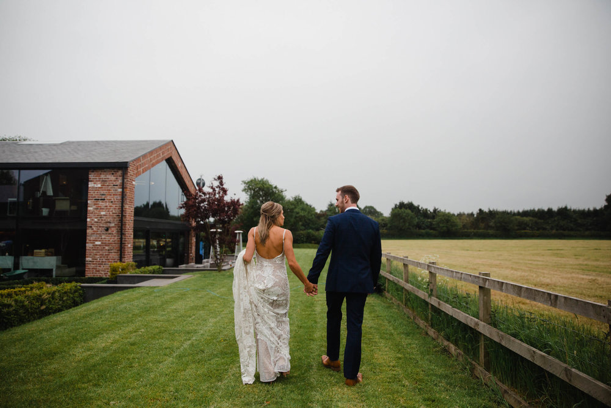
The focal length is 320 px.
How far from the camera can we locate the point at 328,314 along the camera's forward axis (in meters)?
3.74

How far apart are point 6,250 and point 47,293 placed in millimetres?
7023

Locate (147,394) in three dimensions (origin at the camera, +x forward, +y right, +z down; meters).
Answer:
(3.12, -1.56, 1.88)

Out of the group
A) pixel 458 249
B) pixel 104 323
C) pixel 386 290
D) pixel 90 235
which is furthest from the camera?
pixel 458 249

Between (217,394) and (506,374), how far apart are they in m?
2.80

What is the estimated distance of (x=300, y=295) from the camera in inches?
346

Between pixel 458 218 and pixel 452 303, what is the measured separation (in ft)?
241

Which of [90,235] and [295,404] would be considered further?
[90,235]

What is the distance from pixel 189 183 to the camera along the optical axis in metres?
17.9

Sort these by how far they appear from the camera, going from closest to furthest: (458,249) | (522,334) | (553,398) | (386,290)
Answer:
(553,398) < (522,334) < (386,290) < (458,249)

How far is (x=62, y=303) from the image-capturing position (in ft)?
24.5

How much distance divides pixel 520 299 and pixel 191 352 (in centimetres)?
985

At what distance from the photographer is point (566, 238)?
38094 millimetres

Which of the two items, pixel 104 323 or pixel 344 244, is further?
pixel 104 323

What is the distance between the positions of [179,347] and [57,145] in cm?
1533

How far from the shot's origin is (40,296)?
21.9ft

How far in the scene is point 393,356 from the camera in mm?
4199

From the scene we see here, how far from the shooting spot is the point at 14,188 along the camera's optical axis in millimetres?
11859

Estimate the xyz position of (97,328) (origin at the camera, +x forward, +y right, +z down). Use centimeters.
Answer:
(525, -345, 206)

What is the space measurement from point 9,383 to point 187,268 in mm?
11573

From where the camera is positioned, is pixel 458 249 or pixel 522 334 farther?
pixel 458 249

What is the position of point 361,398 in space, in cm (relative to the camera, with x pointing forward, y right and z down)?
(308, 54, 189)

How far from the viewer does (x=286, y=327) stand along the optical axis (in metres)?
3.61
